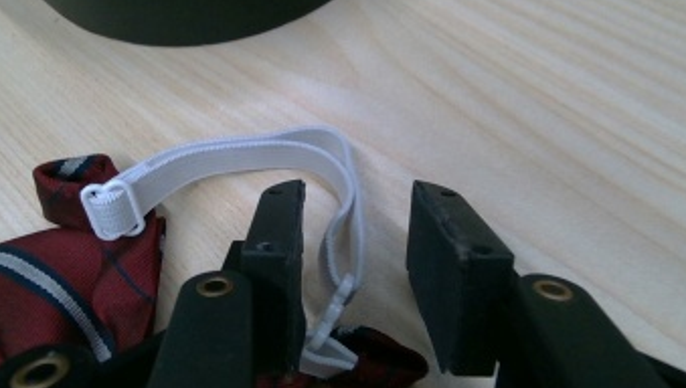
Input: How far off is the point at x=280, y=150 from whoever took this picture? Measure in mm. Leave out the unit.
Output: 117
Input: Point to a small white plastic slider, then give the depth in mm.
Output: x=110, y=207, 98 millimeters
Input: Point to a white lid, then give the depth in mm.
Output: White lid not visible.
Input: please estimate depth for the point at x=393, y=33
Measure in mm. Leave out the unit.
Output: 143
